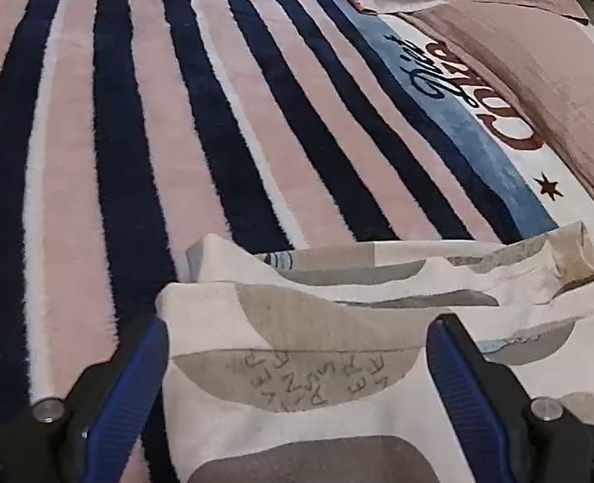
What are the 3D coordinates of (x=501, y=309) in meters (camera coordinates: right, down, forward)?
(0.115, 0.040, 0.233)

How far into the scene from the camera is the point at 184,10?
39.0 cm

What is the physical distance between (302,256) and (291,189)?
57 mm

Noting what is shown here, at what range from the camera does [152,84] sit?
0.293m

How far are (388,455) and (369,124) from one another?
0.271 meters

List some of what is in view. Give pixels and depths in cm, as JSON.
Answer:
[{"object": "bed", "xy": [25, 164], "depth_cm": 20.8}, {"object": "striped blanket", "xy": [127, 62], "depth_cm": 30.2}]

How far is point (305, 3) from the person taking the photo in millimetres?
500

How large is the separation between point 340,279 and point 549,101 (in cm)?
40.4

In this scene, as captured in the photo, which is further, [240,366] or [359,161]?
[359,161]

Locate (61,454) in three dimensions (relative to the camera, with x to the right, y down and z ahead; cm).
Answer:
(-4.1, 3.9, 6.5)

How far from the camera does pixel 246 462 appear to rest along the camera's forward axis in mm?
134

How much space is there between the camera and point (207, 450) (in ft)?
0.438

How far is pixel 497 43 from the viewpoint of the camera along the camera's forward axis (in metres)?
0.505

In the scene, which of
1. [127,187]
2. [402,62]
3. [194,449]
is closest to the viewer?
[194,449]

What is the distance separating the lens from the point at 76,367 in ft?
0.507

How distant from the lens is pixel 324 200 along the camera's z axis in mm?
273

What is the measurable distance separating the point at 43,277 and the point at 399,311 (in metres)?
0.163

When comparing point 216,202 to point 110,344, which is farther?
point 216,202
